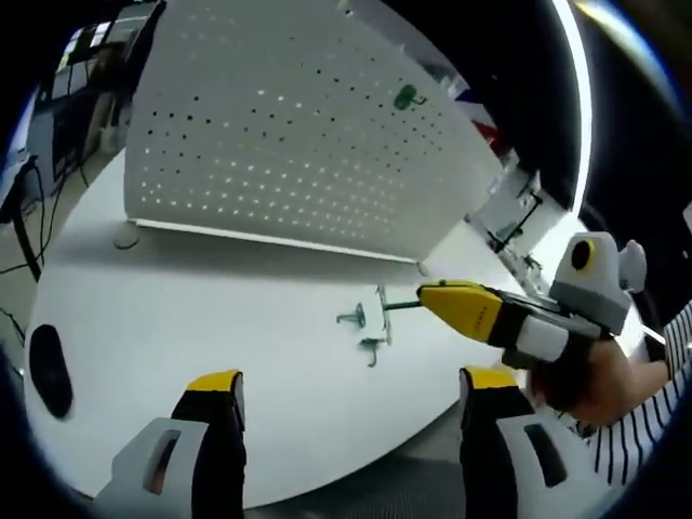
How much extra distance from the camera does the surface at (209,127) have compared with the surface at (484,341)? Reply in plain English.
The depth of the surface at (209,127) exceeds that of the surface at (484,341) by 3.8 in.
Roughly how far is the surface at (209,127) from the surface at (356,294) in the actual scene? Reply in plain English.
The surface at (209,127) and the surface at (356,294) sit about 14.1 in from each other.
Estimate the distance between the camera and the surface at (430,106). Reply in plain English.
From where the picture was taken, the surface at (430,106) is about 11.3 in away.
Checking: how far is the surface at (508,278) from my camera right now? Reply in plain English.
The depth of the surface at (508,278) is 56.1 in.
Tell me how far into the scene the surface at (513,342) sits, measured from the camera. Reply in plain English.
The surface at (513,342) sits 3.9 in from the camera.
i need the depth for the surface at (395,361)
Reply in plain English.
The distance from the camera to the surface at (395,361) is 13.6 in.
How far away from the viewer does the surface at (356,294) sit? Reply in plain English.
The camera sees the surface at (356,294) at a depth of 16.3 in.
